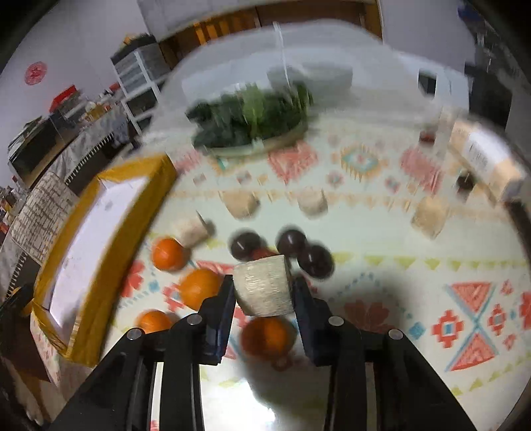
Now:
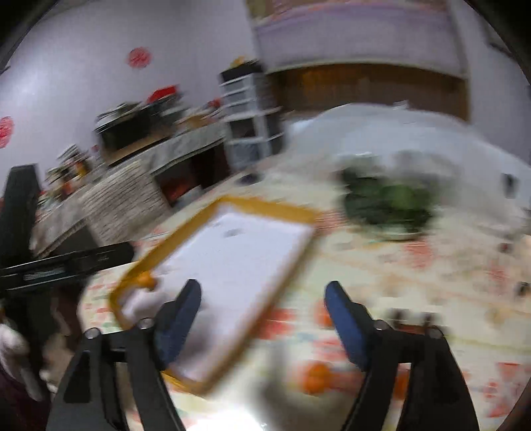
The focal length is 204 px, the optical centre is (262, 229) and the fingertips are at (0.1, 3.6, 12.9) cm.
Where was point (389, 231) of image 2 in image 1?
[245, 149]
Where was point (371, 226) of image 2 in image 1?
[221, 150]
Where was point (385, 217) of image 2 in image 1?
[234, 136]
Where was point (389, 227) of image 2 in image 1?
[243, 145]
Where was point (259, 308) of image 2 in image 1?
[97, 270]
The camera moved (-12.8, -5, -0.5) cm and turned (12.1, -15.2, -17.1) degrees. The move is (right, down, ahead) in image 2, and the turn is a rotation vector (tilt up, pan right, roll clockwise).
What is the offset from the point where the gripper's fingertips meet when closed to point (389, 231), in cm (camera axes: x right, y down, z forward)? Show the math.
Same point in image 1: (245, 149)
Lens distortion: too large to triangulate
Depth ≈ 28.0 cm
Right of the camera ≈ 20.2 cm
Down from the camera ≈ 0.5 cm
Offset = (right, down, depth) − fingertips = (20.2, 0.5, 28.0) − (0.1, 3.6, 12.9) = (20.1, -3.1, 15.1) cm
Between the fingers? no
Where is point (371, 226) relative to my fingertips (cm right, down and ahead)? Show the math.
Same point in image 1: (221, 150)
Lens distortion: too large to triangulate
Depth ≈ 29.7 cm
Right of the camera ≈ 17.6 cm
Down from the camera ≈ -0.3 cm
Offset = (right, down, depth) − fingertips = (17.6, -0.3, 29.7) − (0.1, 3.6, 12.9) = (17.5, -3.9, 16.8) cm
Between the fingers? no
